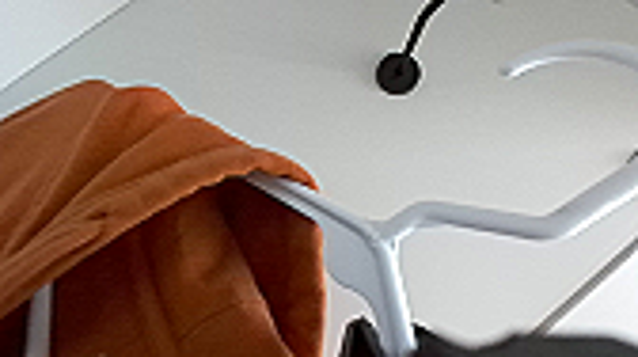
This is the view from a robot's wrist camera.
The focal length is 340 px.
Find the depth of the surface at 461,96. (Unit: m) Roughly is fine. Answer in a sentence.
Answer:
Measured from the camera, the surface at 461,96 is 0.33 meters away.
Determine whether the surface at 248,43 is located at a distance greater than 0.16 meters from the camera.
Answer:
Yes.
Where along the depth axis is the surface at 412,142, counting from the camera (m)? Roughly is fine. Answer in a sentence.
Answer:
Looking through the camera, the surface at 412,142 is about 0.33 meters away.
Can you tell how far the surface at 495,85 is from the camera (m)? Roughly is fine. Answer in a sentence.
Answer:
From the viewpoint of this photo, the surface at 495,85 is 0.33 meters away.
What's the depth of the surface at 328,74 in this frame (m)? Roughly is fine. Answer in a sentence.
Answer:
The surface at 328,74 is at a depth of 0.33 meters.
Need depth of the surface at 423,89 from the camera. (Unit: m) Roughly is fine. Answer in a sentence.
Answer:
From the lens, the surface at 423,89 is about 0.33 meters away.
